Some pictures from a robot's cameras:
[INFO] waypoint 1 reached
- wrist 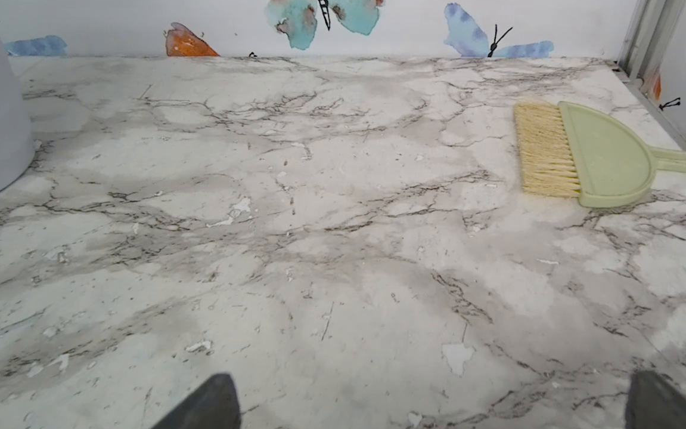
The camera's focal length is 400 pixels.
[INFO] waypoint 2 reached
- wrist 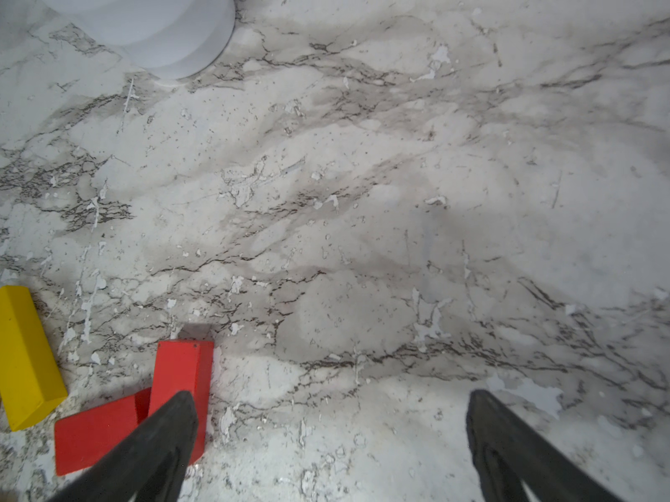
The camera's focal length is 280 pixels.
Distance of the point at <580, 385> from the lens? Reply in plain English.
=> From the lens, the point at <580, 385> is about 14.0 cm away.
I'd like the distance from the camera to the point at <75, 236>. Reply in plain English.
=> In camera coordinates, the point at <75, 236> has a depth of 21.0 cm.
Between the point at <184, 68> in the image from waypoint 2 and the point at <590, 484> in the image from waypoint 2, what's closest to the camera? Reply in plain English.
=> Of the point at <184, 68> in the image from waypoint 2 and the point at <590, 484> in the image from waypoint 2, the one in front from the camera's view is the point at <590, 484> in the image from waypoint 2.
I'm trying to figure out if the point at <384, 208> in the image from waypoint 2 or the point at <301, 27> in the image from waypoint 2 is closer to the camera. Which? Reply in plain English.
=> Depth-wise, of the point at <384, 208> in the image from waypoint 2 and the point at <301, 27> in the image from waypoint 2, the nearer is the point at <384, 208> in the image from waypoint 2.
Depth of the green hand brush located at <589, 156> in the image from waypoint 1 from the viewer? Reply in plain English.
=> The depth of the green hand brush located at <589, 156> in the image from waypoint 1 is 28.0 cm.
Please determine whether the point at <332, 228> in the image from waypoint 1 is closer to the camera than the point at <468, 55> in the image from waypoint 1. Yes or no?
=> yes
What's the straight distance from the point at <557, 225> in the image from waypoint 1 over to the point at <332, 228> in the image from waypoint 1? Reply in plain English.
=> The direct distance between the point at <557, 225> in the image from waypoint 1 and the point at <332, 228> in the image from waypoint 1 works out to 14.8 cm.
